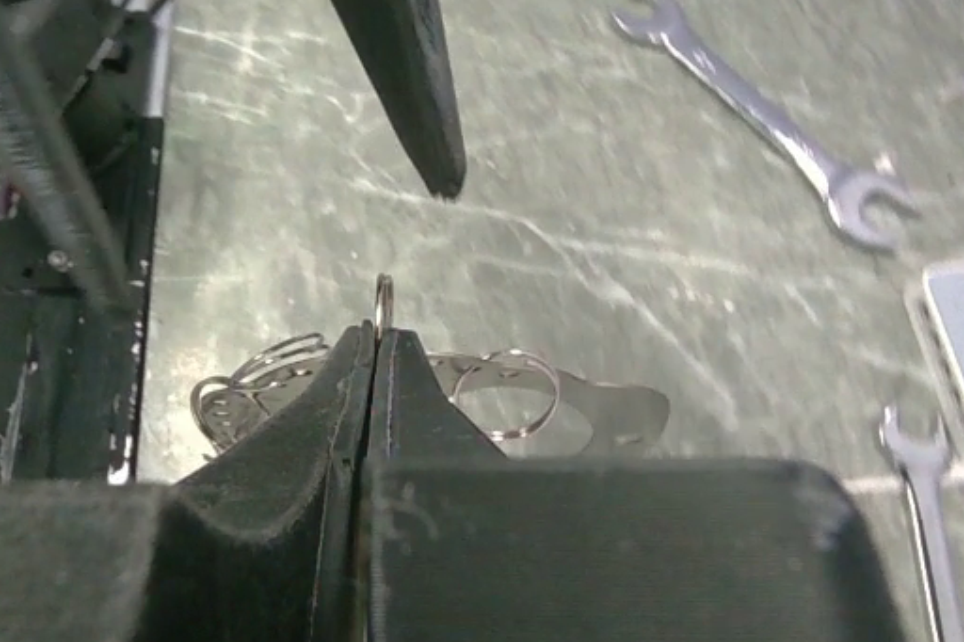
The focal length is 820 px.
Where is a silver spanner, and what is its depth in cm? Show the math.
Location: (848, 183)
Endpoints: (627, 11), (865, 202)
Span in the image = sqrt((865 - 627)^2 + (202 - 11)^2) = 305 px
Physical span: about 18.7 cm
Distance from the camera = focal length * physical span / span in the image = 820 * 18.7 / 305 = 50.3 cm
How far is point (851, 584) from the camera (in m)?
0.031
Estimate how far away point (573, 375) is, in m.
0.434
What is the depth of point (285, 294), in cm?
46.3
